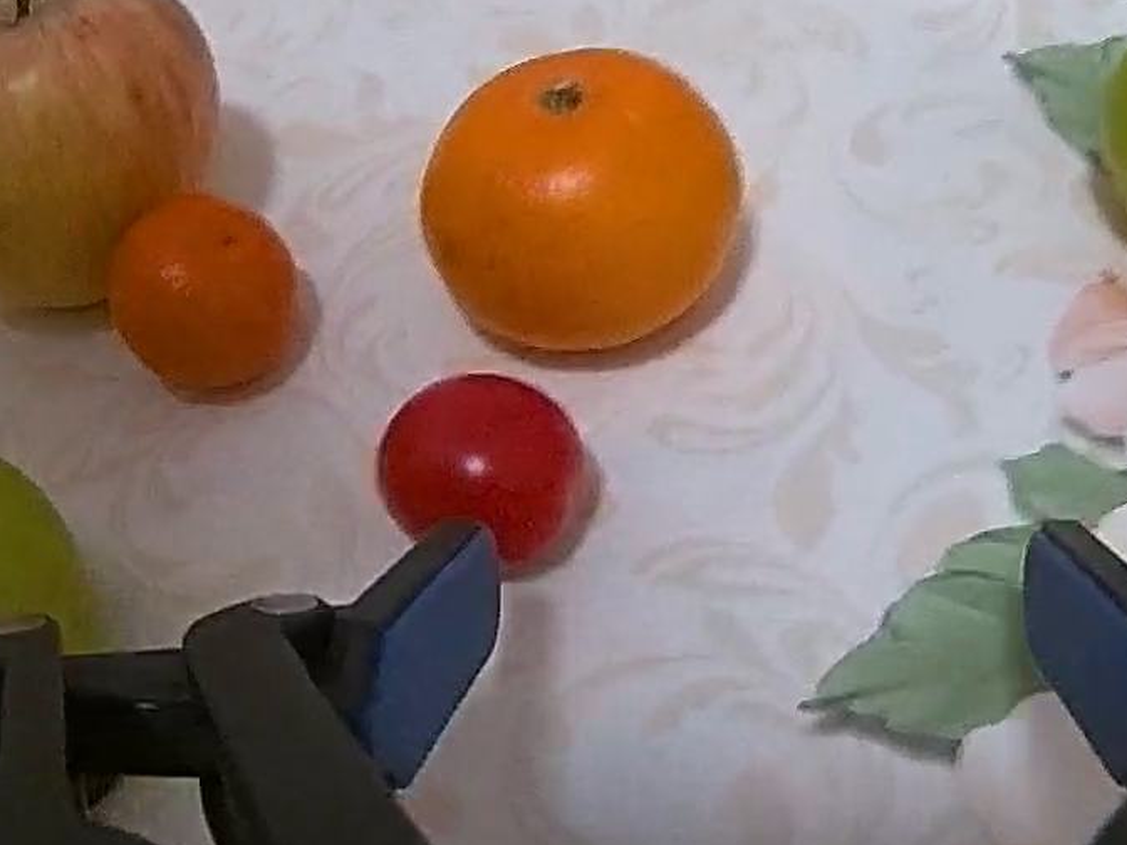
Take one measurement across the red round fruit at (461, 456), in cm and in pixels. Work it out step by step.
Actual size ≈ 3.3 cm
Edges: (386, 430), (584, 499)
Size in pixels = √((584 − 386)² + (499 − 430)²) = 210 px
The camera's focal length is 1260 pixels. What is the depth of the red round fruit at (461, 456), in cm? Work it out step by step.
Depth = focal length × actual size ÷ size in pixels = 1260 × 3.3 ÷ 210 = 19.8 cm
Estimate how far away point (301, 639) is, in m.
0.097
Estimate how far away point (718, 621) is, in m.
0.186
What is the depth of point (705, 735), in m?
0.172
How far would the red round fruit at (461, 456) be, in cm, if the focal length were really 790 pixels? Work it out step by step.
Depth = focal length × actual size ÷ size in pixels = 790 × 3.3 ÷ 210 = 12.4 cm
